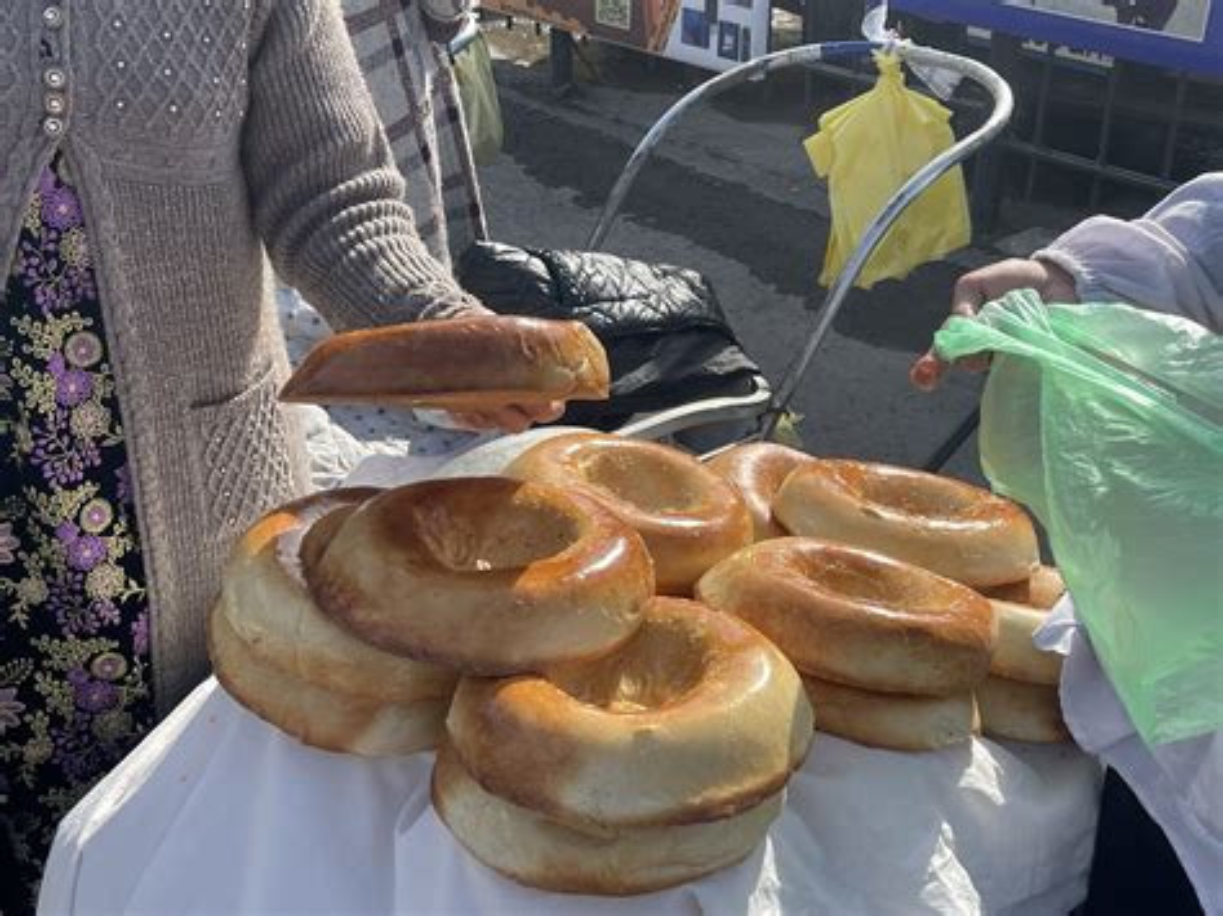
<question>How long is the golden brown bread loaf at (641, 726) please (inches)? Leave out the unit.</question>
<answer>8.2</answer>
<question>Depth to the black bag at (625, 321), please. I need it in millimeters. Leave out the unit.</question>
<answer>2107</answer>
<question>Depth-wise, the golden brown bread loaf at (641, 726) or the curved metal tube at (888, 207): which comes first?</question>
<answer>golden brown bread loaf</answer>
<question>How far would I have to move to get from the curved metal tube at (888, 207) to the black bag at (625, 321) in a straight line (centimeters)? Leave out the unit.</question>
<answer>28.9</answer>
